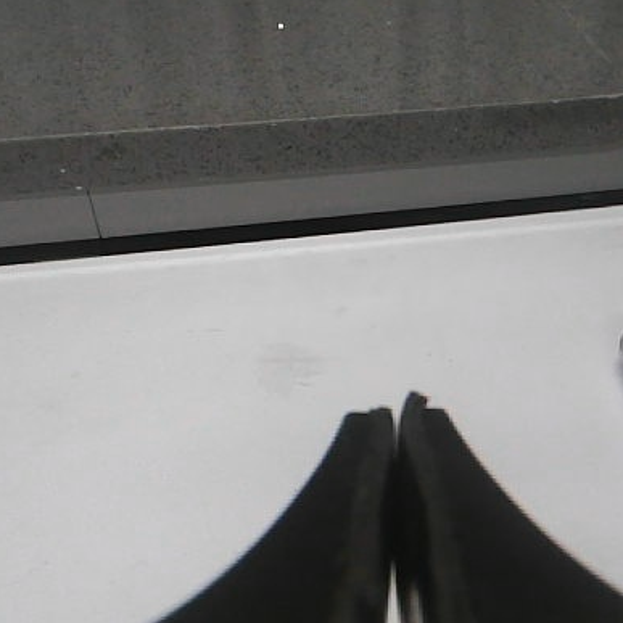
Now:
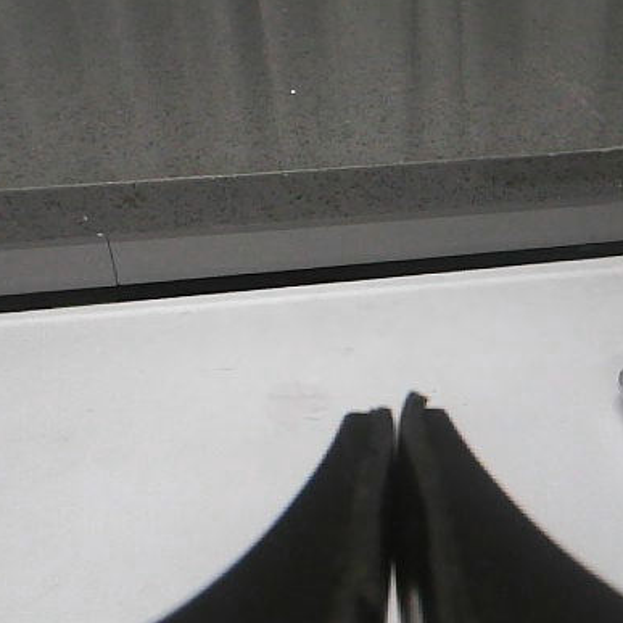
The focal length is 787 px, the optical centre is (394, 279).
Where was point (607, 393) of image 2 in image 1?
[608, 358]
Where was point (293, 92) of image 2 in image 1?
[281, 27]
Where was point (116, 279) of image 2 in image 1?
[97, 232]
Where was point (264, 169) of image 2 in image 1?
[251, 118]
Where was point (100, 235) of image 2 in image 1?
[79, 188]
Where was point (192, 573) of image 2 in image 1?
[184, 551]
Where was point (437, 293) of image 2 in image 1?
[433, 247]
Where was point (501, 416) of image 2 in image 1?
[498, 381]
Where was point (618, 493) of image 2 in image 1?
[617, 464]
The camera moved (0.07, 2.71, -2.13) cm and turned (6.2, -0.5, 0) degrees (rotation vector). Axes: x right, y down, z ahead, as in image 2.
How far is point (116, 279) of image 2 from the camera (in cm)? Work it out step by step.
Match in image 1: (97, 232)
Lens distortion: small
With the camera's turn undone = (97, 232) rotated by (-6.2, 0.5, 0) degrees = (105, 317)
Shift in y = 317 - 279 = 38 px
Pixels from centre = 317 - 279 = 38 px
Depth = (focal length · move down - pixels from centre · move ahead) / shift = (787 · 2.71 - 38 · (-2.13)) / 38 = (2132.77 - (-80.94)) / 38 = 2213.71 / 38 = 58.3 cm
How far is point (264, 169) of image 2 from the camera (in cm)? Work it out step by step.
Match in image 1: (251, 118)
Lens distortion: small
With the camera's turn undone = (251, 118) rotated by (-6.2, 0.5, 0) degrees = (260, 205)
Shift in y = 205 - 169 = 36 px
Pixels from centre = 205 - 279 = -74 px
Depth = (focal length · move down - pixels from centre · move ahead) / shift = (787 · 2.71 - (-74) · (-2.13)) / 36 = (2132.77 - 157.62) / 36 = 1975.15 / 36 = 54.9 cm
